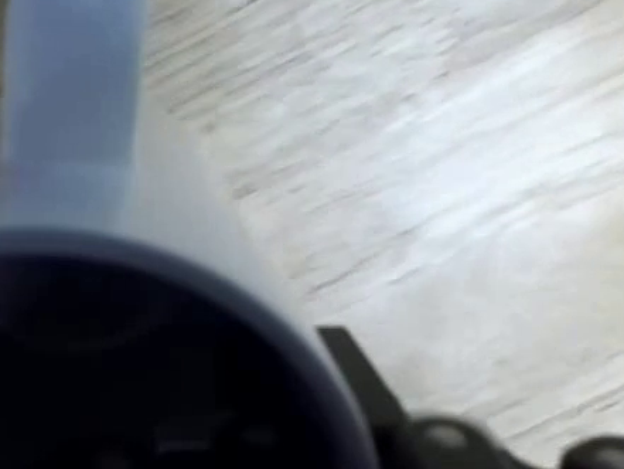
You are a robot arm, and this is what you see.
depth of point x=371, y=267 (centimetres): 30.7
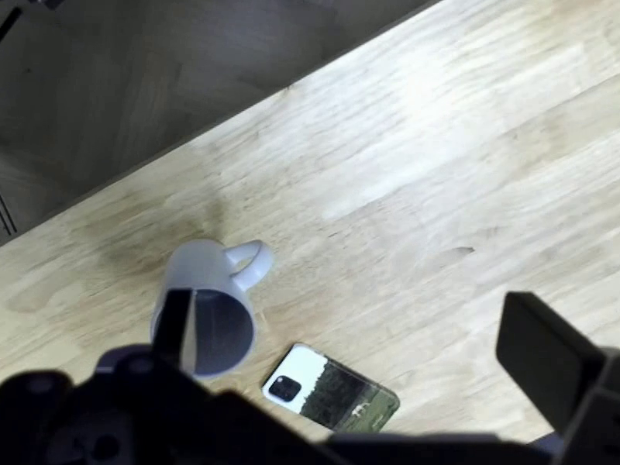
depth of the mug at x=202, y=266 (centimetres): 46.9
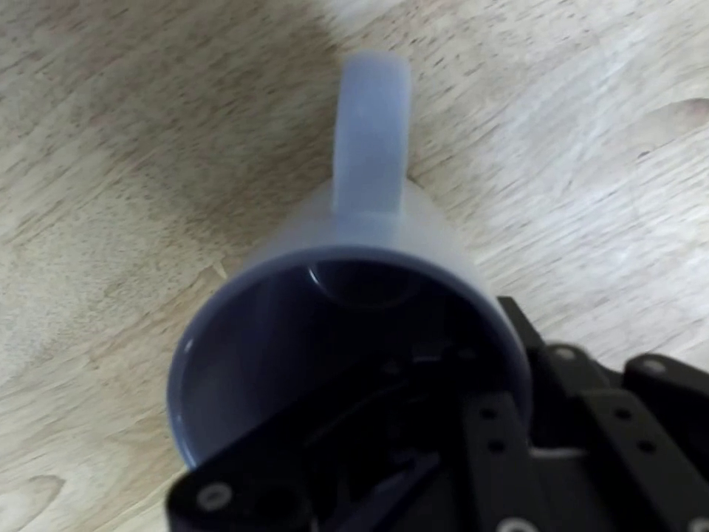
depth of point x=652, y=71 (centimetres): 21.1
